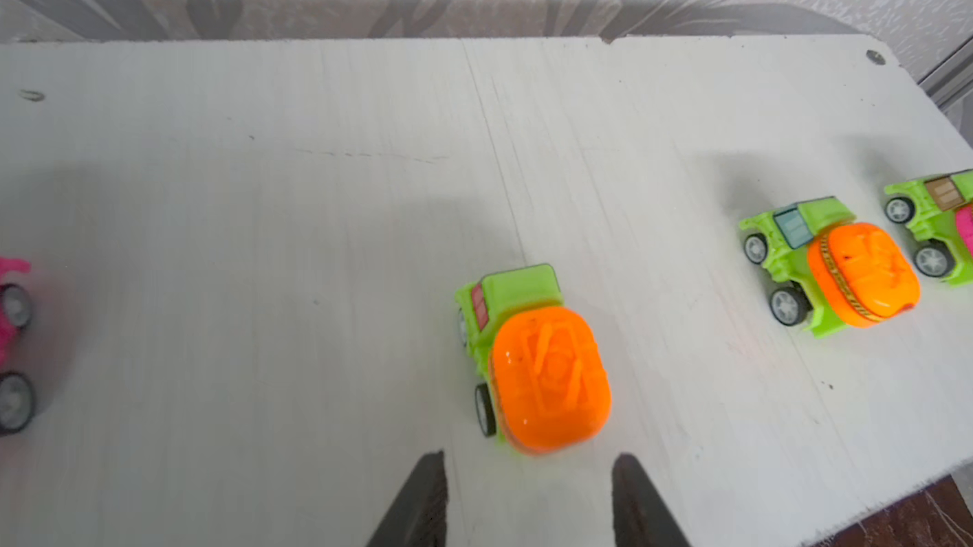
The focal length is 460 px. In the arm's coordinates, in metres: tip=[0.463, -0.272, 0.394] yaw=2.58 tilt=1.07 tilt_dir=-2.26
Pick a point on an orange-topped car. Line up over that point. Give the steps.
Orange-topped car: pixel (538, 372)
Where the gripper would land: (501, 501)
Gap right in the image ~ 0.001 m
Gap up in the image ~ 0.021 m
Image right, in the arm's axes = (cos(yaw), sin(yaw)) = (cos(2.58), sin(2.58)) = (-0.846, 0.533)
Image up, in the arm's axes = (-sin(yaw), cos(yaw)) = (-0.533, -0.846)
Move = gap right * image right + gap up * image up = 0.001 * (-0.846, 0.533) + 0.021 * (-0.533, -0.846) = (-0.012, -0.017) m
New position = tip + move = (0.463, -0.272) + (-0.012, -0.017) = (0.451, -0.289) m
Distance to move = sqrt((-0.012)**2 + (-0.017)**2) = 0.021 m
Already lined up (within 0.02 m)? 0.021 >= 0.02, so no
